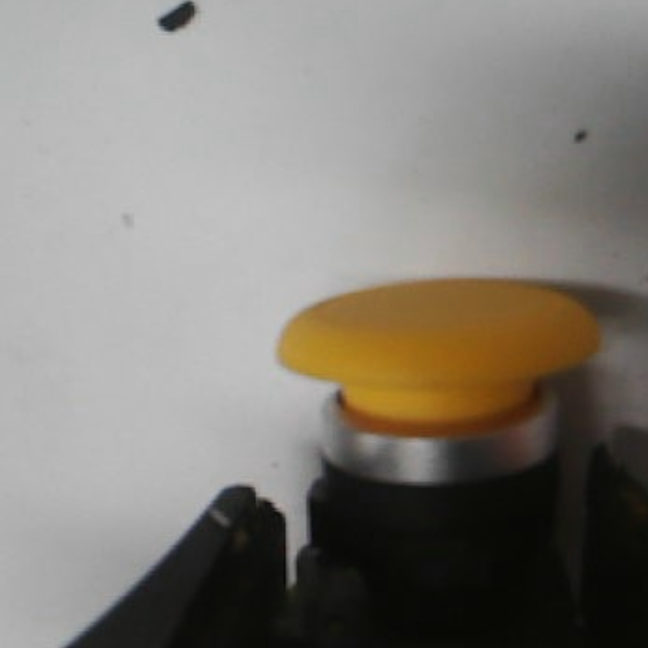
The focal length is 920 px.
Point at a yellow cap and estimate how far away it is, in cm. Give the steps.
Pixel: (428, 355)
Opposite edges: (279, 355), (589, 355)
Size in pixels = 589 - 279 = 310 px
Actual size ≈ 3.6 cm
Distance = focal length · actual size / size in pixels = 920 · 3.6 / 310 = 10.7 cm
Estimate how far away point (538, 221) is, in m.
0.124
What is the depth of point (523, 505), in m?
0.103
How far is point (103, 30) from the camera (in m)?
0.133
